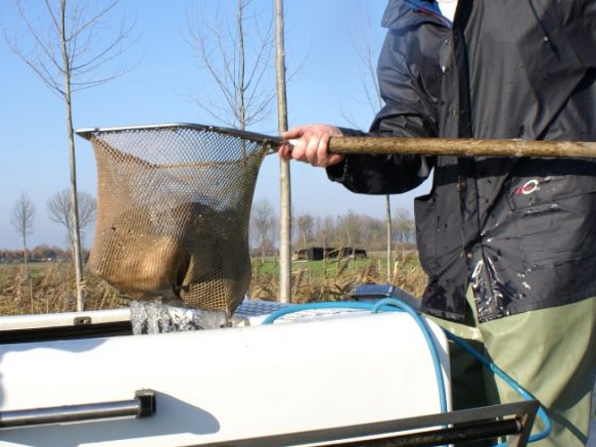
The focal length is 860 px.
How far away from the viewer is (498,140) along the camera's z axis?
2404mm

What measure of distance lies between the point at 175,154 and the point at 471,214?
0.89m

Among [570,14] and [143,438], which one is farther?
[570,14]

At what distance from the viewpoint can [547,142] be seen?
2343 mm

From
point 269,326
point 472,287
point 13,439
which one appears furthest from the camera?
point 472,287

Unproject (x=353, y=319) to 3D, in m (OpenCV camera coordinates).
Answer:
(0.14, 0.25, 2.29)

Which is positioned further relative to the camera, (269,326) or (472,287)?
(472,287)

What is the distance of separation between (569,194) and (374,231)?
67.6 feet

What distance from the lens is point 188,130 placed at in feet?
7.77

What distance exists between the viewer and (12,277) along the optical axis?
1007 cm

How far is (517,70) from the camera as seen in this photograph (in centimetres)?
251

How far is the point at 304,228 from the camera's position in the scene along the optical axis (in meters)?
16.0

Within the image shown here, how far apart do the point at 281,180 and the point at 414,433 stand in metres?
5.05

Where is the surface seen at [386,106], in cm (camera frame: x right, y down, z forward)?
(30, -39, 290)

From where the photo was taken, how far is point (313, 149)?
2584 millimetres

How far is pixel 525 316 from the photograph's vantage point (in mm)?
2439

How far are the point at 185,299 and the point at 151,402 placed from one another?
2.26 ft

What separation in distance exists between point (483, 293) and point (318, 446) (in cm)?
81

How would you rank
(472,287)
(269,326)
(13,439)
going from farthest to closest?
(472,287) > (269,326) > (13,439)

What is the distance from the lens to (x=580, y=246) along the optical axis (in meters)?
2.43

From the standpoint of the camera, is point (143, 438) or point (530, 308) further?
point (530, 308)

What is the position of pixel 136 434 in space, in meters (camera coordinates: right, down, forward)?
(-0.36, 0.47, 1.91)

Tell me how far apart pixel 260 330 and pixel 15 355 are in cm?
59
